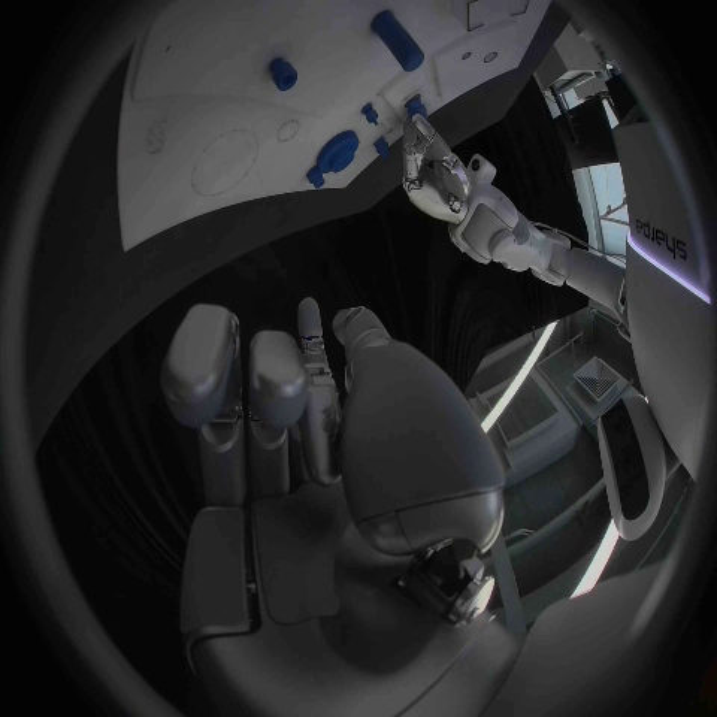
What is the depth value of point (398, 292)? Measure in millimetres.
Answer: Approx. 848mm.
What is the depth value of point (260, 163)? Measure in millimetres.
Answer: Approx. 146mm.
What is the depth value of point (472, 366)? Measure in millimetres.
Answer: Approx. 1287mm.
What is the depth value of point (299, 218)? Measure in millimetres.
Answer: Approx. 362mm.
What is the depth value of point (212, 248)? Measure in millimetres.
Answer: Approx. 219mm.
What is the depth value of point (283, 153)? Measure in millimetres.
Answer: Approx. 155mm.
